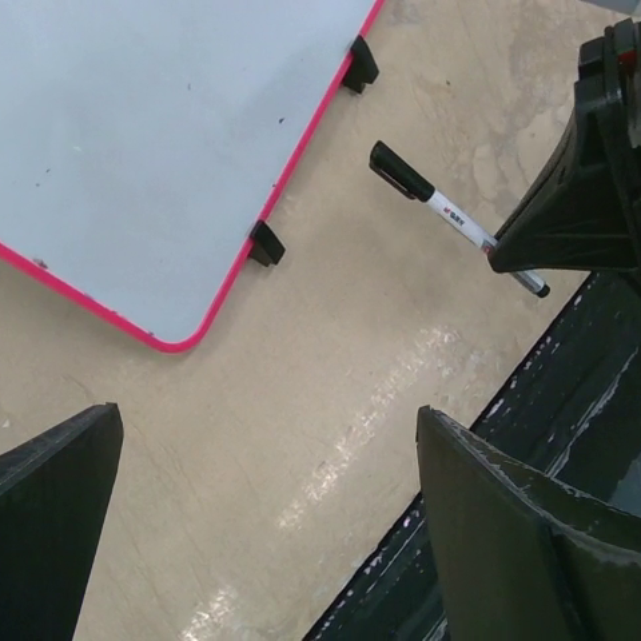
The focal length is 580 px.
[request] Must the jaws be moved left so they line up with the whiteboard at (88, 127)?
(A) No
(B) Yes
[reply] B
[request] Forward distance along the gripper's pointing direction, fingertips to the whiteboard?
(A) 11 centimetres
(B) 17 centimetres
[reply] B
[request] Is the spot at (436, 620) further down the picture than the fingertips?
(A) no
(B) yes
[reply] B
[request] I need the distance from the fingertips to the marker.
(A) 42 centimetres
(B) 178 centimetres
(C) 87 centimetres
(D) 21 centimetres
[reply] D
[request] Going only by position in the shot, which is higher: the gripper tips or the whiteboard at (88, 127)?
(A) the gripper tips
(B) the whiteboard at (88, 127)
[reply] B
